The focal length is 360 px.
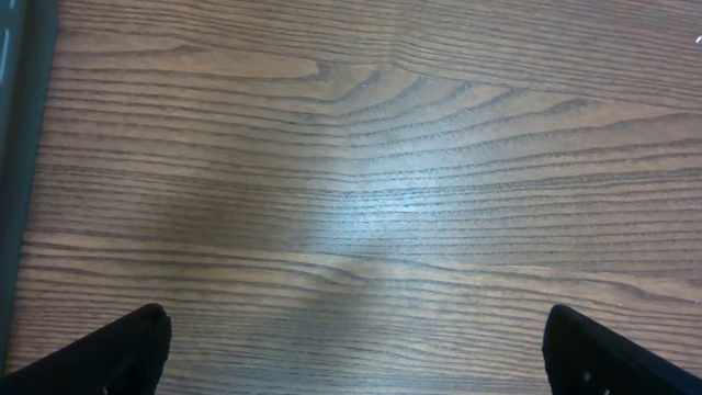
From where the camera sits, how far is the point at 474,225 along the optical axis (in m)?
0.235

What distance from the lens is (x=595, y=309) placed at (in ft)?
0.788

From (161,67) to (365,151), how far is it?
0.139 m

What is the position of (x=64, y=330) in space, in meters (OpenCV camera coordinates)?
(-0.169, 0.077, 0.206)

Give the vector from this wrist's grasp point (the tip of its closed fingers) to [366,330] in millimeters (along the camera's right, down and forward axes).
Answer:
(10, 49, 128)

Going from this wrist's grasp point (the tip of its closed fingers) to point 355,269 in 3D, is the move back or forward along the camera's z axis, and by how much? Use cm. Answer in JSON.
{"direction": "forward", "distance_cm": 13.0}

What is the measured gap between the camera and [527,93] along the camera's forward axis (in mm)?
245

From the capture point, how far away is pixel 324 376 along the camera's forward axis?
8.63 inches

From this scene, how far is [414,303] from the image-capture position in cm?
22.8

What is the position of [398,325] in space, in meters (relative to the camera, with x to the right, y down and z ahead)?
(0.029, 0.080, 0.226)

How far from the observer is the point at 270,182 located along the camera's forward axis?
223 millimetres

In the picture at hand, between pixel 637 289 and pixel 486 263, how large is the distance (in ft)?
0.367

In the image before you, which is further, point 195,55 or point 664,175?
point 664,175

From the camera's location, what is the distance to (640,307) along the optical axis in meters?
0.244

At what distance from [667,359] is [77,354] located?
1.089ft

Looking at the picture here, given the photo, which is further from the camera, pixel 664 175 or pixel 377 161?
pixel 664 175

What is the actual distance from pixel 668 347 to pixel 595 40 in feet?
0.726

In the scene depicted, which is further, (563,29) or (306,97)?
(563,29)

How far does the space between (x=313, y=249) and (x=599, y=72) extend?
0.777 feet

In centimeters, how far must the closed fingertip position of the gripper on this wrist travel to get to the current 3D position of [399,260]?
13.7

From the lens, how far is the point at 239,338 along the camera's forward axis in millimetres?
215

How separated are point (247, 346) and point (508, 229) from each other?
0.183m

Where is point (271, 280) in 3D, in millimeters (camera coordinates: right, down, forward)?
(-50, 50, 220)

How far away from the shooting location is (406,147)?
0.234 m

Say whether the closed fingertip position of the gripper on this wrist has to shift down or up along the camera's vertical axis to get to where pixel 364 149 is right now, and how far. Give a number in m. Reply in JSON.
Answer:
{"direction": "up", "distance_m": 0.065}
